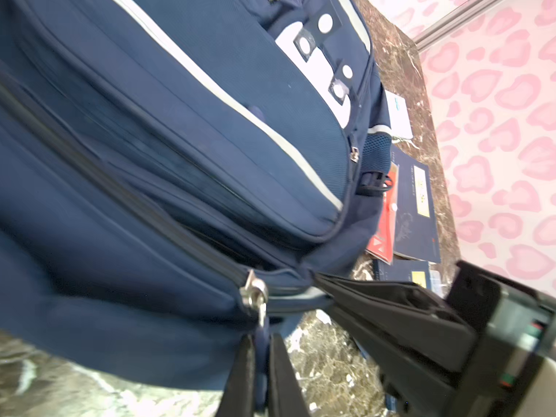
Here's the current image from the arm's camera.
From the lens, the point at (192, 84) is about 0.128 metres away.
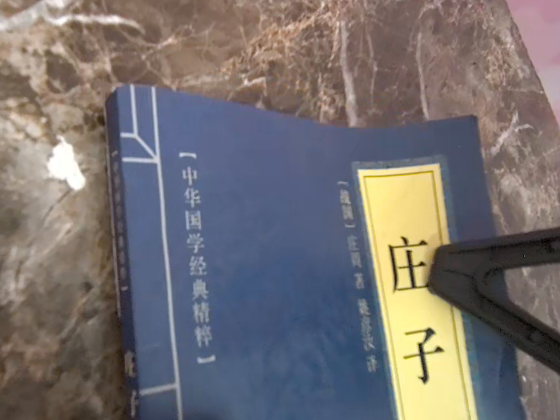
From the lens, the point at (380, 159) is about 0.153 metres away.
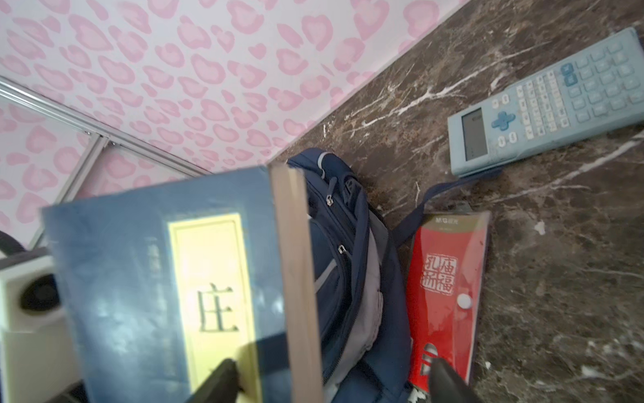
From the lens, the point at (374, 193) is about 0.417 metres away.
